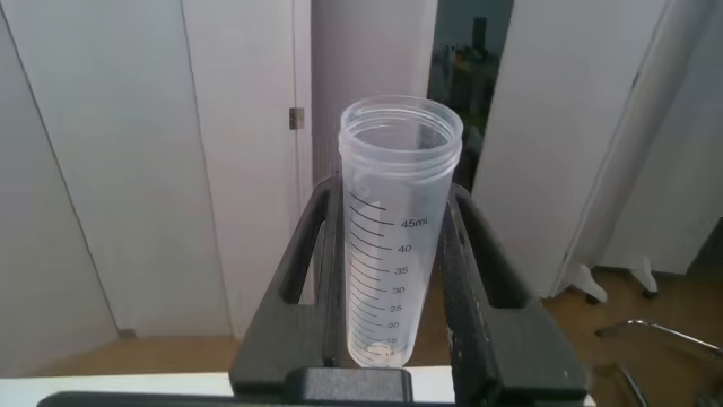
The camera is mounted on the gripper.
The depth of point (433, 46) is 31 inches.
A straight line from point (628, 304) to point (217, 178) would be 66 inches long.
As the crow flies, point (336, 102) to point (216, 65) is 11 inches.
